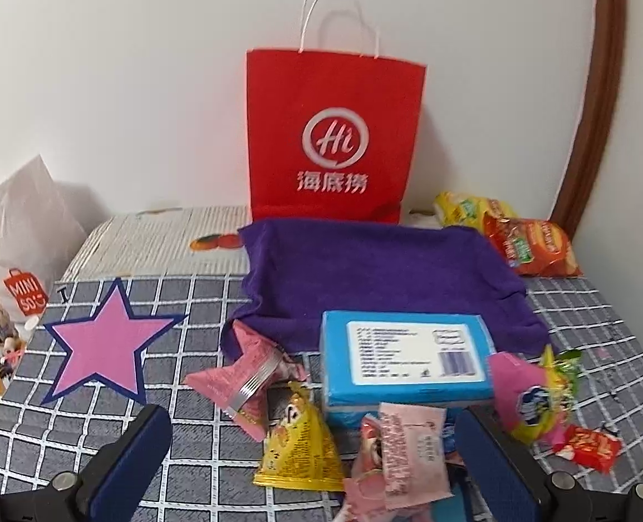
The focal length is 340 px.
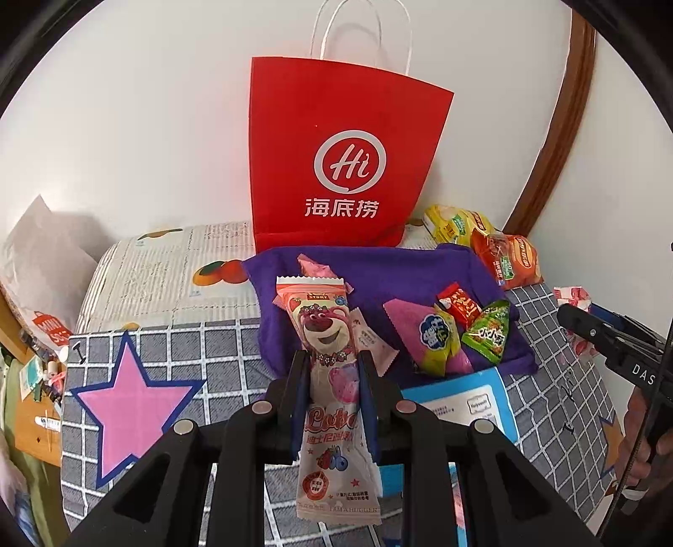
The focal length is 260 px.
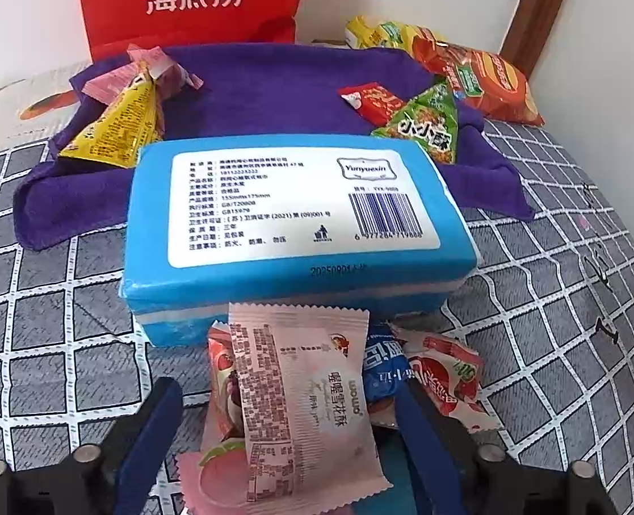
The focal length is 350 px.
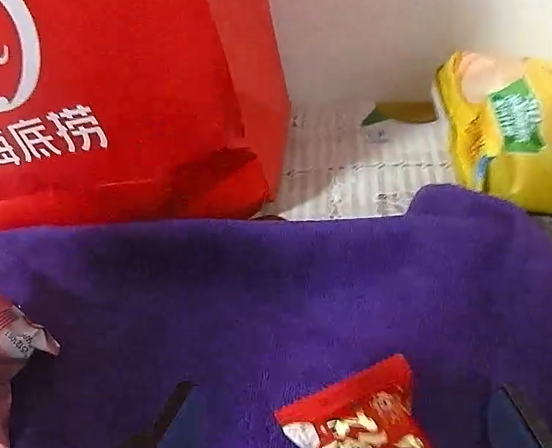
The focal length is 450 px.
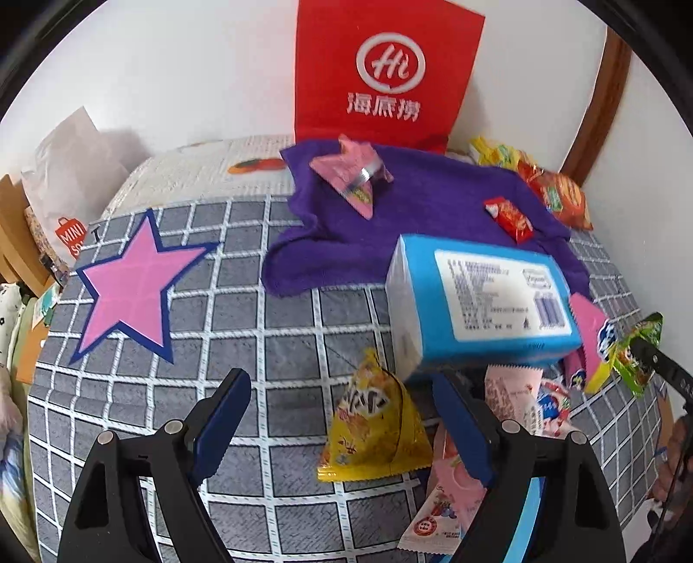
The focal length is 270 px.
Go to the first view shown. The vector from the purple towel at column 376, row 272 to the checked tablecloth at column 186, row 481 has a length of 33 cm.
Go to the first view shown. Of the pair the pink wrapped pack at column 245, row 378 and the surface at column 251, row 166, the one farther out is the surface at column 251, row 166.
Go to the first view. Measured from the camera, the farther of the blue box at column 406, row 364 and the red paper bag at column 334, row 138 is the red paper bag.
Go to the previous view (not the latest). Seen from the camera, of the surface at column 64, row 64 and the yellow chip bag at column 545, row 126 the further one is the yellow chip bag at column 545, row 126.
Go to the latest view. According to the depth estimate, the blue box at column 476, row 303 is 15 cm from the camera.
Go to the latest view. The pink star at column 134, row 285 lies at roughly 19 cm from the camera.
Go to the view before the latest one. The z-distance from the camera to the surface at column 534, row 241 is 16 cm.
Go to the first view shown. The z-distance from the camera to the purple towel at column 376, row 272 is 45 cm.
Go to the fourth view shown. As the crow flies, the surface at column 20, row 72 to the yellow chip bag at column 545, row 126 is 25 cm.
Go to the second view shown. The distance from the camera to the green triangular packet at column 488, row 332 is 30 cm.
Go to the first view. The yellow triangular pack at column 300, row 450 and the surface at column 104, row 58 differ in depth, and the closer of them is the yellow triangular pack at column 300, row 450.
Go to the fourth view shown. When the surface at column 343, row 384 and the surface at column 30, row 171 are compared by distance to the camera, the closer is the surface at column 343, row 384.
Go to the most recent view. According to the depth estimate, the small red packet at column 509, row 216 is 28 cm from the camera.
